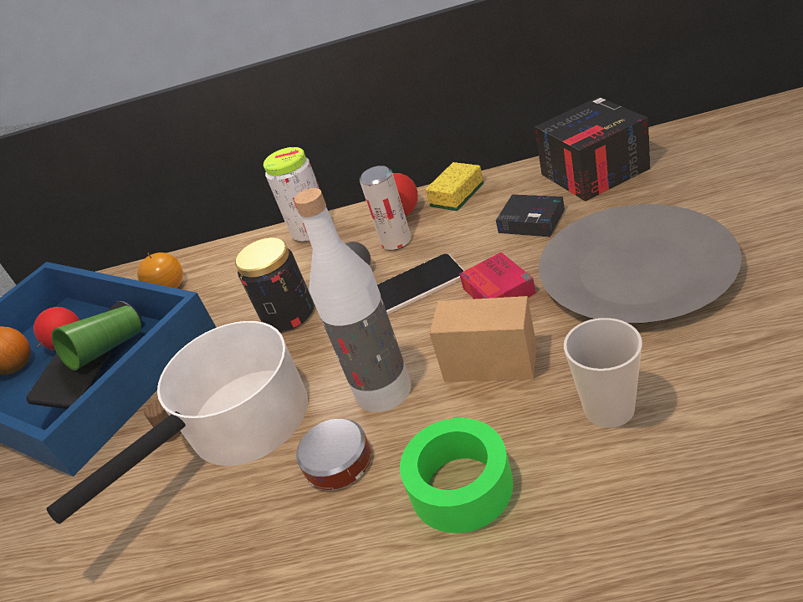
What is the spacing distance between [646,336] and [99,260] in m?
1.288

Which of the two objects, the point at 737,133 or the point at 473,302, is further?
the point at 737,133

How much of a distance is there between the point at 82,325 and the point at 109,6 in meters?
3.827

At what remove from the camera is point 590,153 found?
109.5 cm

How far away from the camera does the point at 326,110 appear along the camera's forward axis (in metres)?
1.478

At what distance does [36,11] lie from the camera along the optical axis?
435.0 cm

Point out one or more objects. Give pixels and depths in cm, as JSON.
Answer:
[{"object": "jar", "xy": [274, 283], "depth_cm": 101.8}, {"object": "phone", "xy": [419, 282], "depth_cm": 107.3}]

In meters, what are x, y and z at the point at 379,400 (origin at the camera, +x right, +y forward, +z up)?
(-0.028, 0.885, -0.124)

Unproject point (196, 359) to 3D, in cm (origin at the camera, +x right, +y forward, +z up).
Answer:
(-28.0, 96.4, -7.9)

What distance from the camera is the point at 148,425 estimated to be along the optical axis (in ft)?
3.248

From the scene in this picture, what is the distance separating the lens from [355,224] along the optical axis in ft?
4.154

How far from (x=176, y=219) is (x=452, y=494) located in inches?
44.19

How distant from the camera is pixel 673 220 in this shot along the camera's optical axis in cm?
102.3

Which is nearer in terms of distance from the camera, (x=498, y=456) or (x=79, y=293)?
(x=498, y=456)

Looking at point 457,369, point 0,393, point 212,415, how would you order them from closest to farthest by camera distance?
point 212,415, point 457,369, point 0,393

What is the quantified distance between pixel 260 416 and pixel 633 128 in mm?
717

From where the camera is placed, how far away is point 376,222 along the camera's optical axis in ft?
3.743

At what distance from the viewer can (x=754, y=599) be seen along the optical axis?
615 mm
